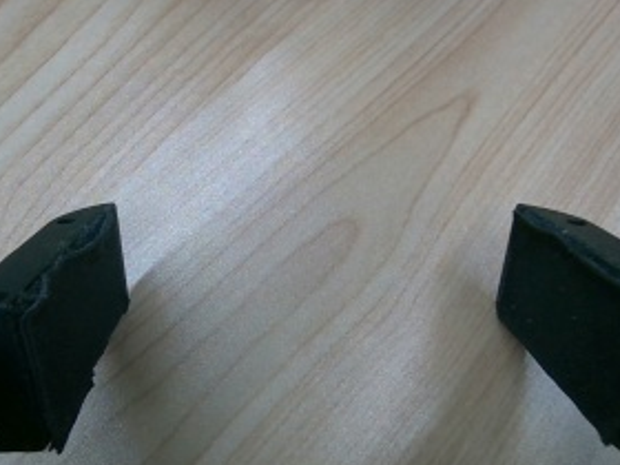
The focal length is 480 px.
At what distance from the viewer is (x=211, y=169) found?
114mm

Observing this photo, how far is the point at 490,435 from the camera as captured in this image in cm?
9.3

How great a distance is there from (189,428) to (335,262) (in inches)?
1.78

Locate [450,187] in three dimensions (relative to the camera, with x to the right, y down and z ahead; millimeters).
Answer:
(33, -11, 116)

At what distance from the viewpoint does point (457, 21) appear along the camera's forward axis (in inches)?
5.55

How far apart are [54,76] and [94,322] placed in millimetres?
82

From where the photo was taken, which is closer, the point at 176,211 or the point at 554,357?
the point at 554,357

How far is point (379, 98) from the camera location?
0.415ft

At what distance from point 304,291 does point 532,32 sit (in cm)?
10.2

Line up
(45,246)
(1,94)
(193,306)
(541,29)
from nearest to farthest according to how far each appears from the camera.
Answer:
1. (45,246)
2. (193,306)
3. (1,94)
4. (541,29)

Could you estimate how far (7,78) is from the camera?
0.399 ft

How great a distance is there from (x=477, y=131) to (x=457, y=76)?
0.02 metres

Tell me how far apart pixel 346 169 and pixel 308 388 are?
2.04 inches

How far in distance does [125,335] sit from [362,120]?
0.249 feet

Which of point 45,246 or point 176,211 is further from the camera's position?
point 176,211

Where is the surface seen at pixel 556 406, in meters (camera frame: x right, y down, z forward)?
(0.048, 0.034, 0.096)

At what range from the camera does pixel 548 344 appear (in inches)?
3.26

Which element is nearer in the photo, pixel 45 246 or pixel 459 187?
pixel 45 246

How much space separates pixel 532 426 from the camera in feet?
0.31

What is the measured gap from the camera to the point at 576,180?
0.12m

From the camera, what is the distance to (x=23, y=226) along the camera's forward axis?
0.10 metres

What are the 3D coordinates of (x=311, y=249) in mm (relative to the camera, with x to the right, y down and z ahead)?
(0, 4, 107)

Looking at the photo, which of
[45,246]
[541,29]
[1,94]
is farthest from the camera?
[541,29]
